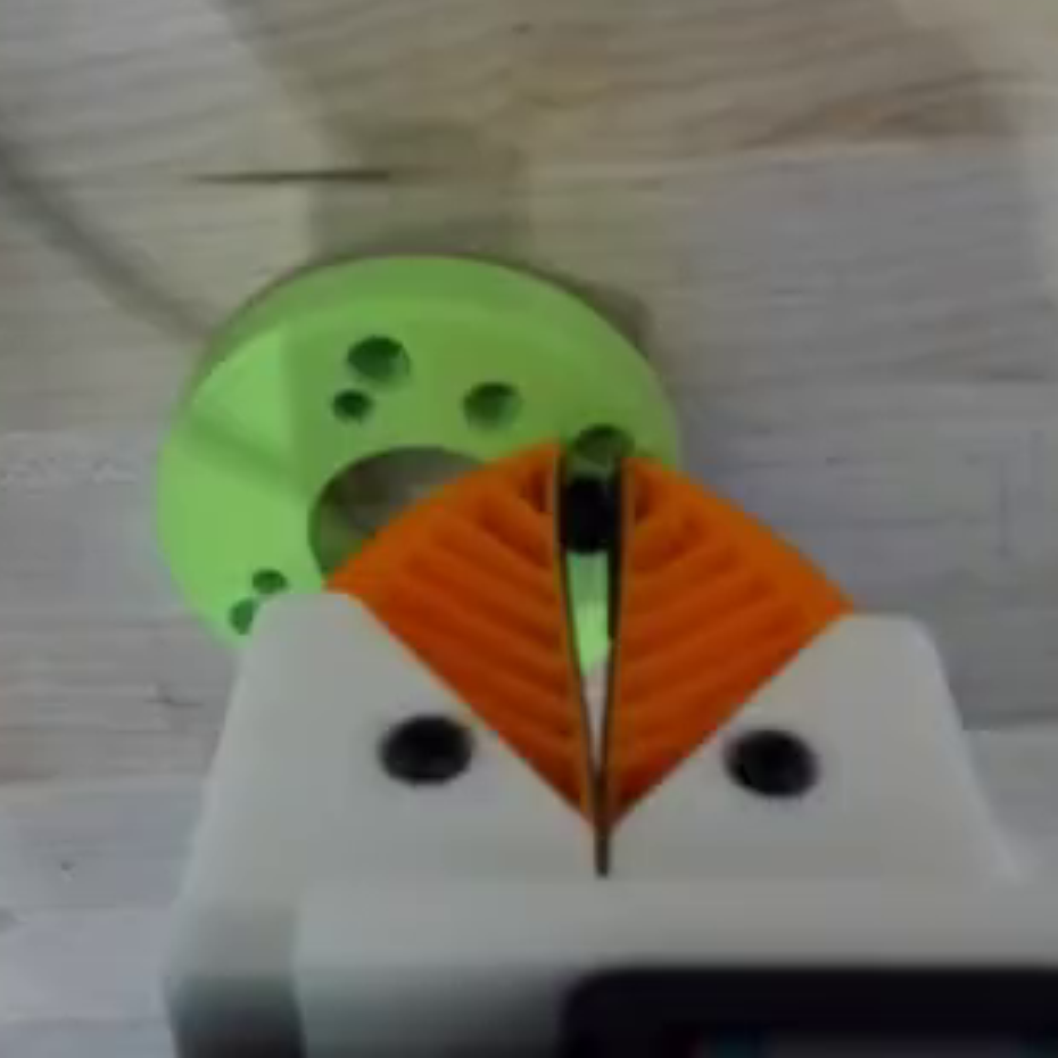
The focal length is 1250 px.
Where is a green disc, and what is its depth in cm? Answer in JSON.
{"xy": [404, 356], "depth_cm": 19.4}
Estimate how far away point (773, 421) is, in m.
0.221
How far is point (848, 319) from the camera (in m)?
0.210
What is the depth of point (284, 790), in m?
0.125
